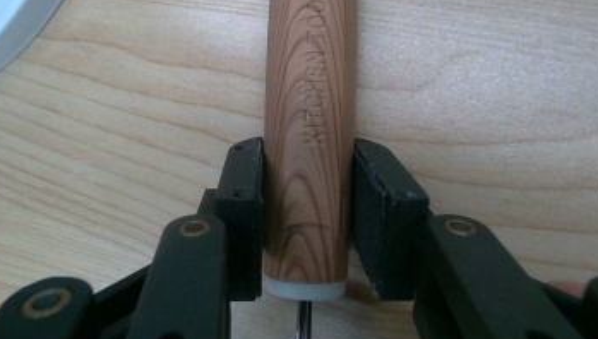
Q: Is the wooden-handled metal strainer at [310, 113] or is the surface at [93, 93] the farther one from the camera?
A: the surface at [93, 93]
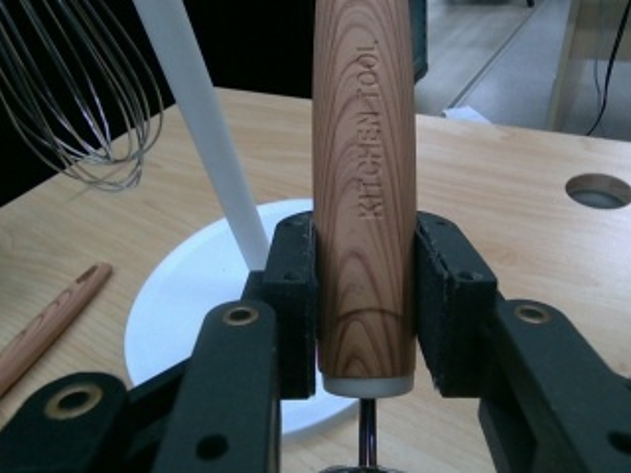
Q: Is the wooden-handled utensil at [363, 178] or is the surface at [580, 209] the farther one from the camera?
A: the surface at [580, 209]
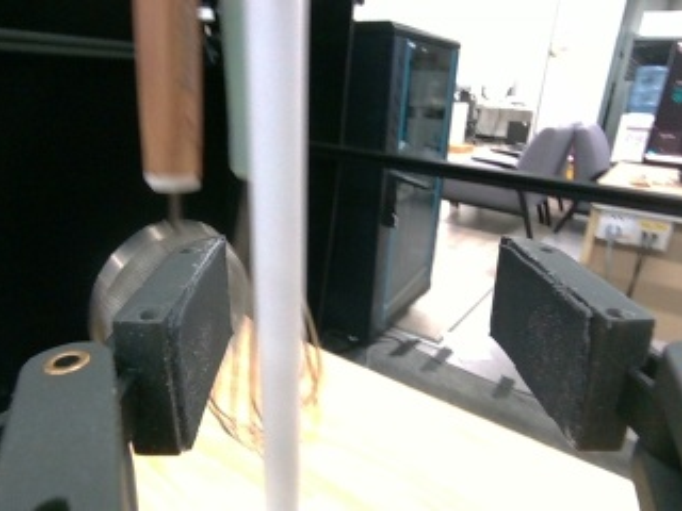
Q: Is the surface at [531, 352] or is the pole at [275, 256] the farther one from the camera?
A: the pole at [275, 256]
